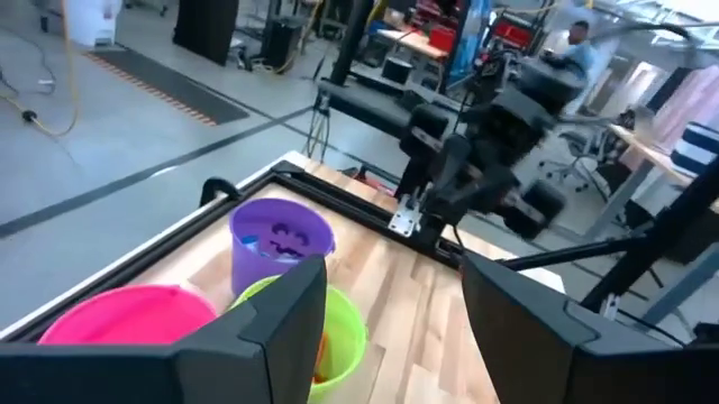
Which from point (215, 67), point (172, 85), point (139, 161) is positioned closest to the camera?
point (139, 161)

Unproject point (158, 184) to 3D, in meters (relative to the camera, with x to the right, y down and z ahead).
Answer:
(-1.148, -0.119, 2.040)

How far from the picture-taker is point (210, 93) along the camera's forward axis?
3.338 metres

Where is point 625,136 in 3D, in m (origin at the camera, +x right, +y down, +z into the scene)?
(2.039, -0.539, 2.799)

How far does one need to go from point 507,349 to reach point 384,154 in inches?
136.91

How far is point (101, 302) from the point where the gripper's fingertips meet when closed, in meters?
0.353

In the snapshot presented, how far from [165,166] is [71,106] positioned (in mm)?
876

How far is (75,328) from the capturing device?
0.324 meters

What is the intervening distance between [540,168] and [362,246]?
4.393 metres

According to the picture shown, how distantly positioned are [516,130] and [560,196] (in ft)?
0.261

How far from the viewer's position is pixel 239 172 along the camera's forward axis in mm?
2413

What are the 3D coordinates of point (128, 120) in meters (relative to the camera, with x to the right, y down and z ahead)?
(-1.611, -0.586, 2.483)

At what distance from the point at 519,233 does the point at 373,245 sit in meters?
0.392

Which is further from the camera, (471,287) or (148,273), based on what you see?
(148,273)

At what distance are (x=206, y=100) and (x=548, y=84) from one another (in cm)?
331.1

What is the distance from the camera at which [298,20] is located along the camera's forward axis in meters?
4.786

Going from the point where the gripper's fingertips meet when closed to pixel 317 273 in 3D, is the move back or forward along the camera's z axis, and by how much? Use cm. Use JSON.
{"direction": "back", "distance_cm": 1.9}

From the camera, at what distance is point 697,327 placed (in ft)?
2.362

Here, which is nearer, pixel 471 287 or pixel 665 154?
pixel 471 287

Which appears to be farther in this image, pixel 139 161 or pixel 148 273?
pixel 139 161

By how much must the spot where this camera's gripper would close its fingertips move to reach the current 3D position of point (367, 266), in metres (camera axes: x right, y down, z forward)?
(0.000, 0.097, 0.583)

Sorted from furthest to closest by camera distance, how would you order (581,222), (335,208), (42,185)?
(581,222)
(42,185)
(335,208)

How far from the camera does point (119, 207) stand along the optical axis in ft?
5.868

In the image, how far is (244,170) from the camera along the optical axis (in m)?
2.462

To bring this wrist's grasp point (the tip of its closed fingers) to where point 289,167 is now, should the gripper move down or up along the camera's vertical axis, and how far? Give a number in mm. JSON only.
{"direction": "up", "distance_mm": 109}

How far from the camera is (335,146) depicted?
3.289 meters

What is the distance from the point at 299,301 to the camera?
75 mm
